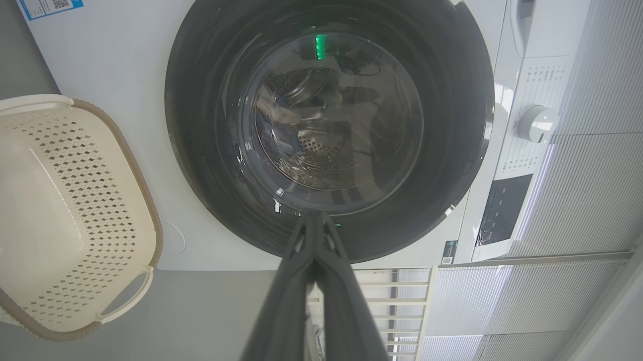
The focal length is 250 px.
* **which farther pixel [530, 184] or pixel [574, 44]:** Pixel [530, 184]
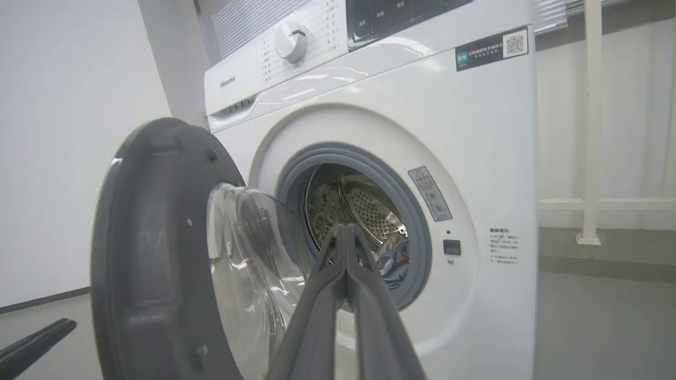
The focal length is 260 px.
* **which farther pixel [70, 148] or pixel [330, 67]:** Pixel [70, 148]
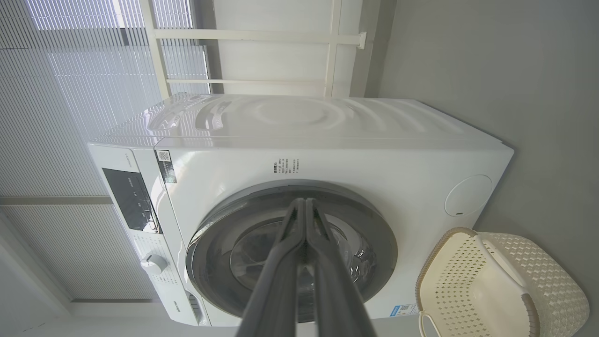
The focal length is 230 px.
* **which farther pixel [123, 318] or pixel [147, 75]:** Pixel [123, 318]
